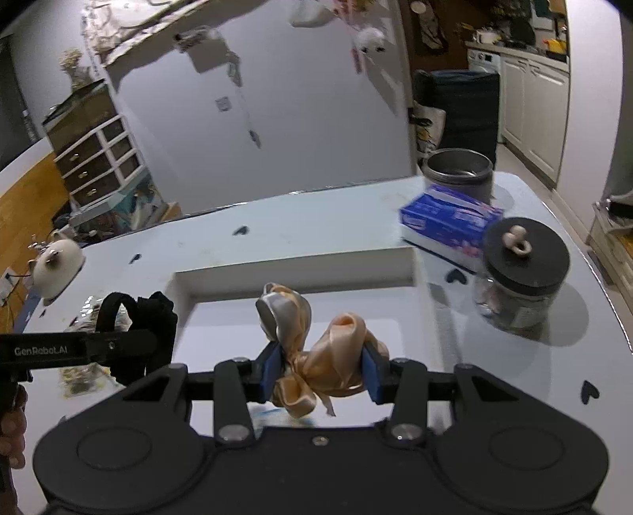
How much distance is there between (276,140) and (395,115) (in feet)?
1.53

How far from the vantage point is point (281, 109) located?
3.177 ft

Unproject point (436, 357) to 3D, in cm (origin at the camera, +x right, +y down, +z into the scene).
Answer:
(9.3, 6.8, 22.3)

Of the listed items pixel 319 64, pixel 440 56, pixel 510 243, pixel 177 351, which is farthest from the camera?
pixel 440 56

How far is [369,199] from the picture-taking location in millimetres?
479

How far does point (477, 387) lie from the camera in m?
0.08

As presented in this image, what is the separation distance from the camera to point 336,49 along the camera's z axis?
78.9 cm

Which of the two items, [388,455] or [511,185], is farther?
[511,185]

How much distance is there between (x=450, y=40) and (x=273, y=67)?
98.69 inches

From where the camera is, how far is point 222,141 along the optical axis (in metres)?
1.06

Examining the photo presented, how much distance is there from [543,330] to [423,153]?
3.401 feet

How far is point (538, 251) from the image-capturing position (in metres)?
0.23

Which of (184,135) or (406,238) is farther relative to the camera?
(184,135)

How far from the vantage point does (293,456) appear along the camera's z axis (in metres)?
0.05

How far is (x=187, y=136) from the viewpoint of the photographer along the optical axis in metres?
1.04

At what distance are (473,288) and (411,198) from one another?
0.21 metres

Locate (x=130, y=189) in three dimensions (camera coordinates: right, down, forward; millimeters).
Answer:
(-822, -364, 1026)

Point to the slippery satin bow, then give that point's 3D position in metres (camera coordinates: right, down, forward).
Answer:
[317, 357], at (-0.003, 0.036, 0.126)
